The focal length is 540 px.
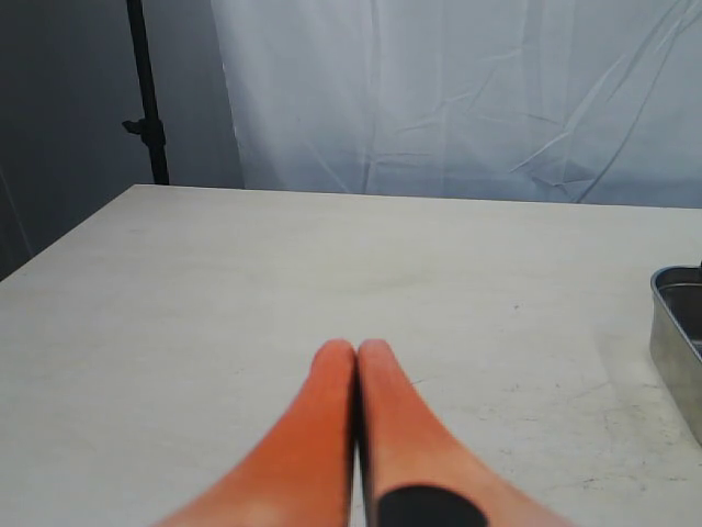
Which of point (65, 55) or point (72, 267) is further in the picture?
point (65, 55)

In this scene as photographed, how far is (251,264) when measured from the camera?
0.553 metres

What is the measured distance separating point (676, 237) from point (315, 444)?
61.8 cm

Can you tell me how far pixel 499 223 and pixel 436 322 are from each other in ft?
0.685

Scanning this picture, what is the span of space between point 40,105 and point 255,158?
0.367 m

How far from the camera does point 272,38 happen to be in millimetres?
706

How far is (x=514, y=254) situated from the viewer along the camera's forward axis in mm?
557

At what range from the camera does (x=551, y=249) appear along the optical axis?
56.5cm

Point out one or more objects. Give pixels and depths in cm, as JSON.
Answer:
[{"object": "steel lunch box", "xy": [675, 329], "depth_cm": 35.3}]

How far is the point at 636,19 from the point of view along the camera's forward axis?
2.014ft

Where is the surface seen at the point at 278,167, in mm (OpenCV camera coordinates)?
(-104, -105, 794)

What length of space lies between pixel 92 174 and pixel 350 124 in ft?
1.511

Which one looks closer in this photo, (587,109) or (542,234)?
(542,234)

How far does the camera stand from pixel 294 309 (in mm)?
480

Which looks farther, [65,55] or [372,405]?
[65,55]

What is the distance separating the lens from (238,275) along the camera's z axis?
53.4cm

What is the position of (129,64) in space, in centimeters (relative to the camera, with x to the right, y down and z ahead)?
(-32.1, -25.6, 79.9)

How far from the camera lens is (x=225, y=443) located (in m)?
0.352
